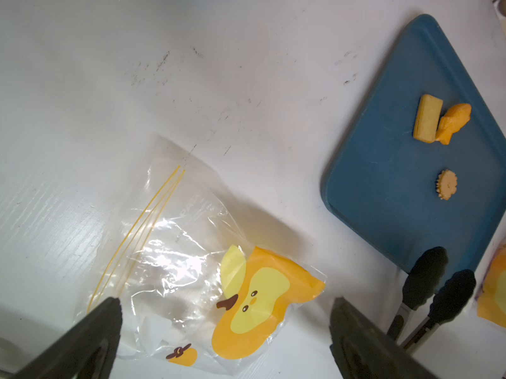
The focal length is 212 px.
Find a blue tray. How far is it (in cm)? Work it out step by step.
Position in the image: (383, 203)
Opposite edges: (382, 253), (473, 84)
Size in the image = √((473 − 382)² + (253 − 84)²) = 192 px
True size ≈ 27.6 cm
Distance from the camera = focal length × true size ÷ size in the image = 212 × 27.6 ÷ 192 = 30.5 cm
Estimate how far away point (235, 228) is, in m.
0.23
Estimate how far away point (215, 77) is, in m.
0.21
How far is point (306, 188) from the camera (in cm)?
25.6
